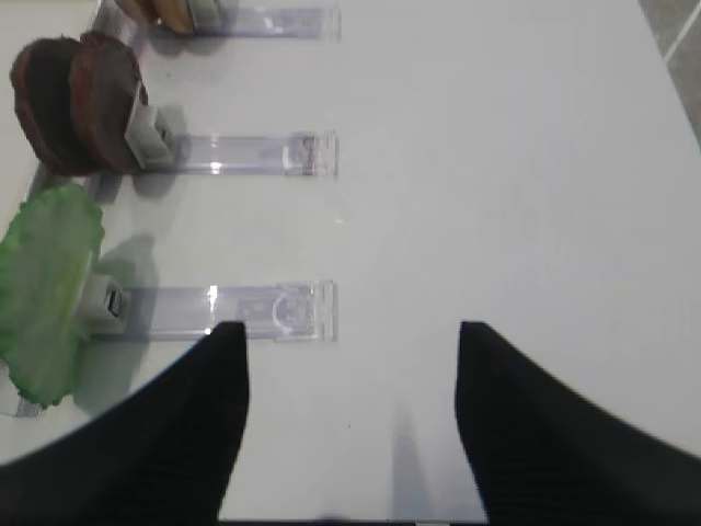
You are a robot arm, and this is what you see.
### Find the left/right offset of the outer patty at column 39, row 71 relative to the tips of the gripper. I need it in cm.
About 18.4 centimeters to the left, I think.

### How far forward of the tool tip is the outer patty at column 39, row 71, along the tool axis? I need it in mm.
About 232 millimeters, forward only.

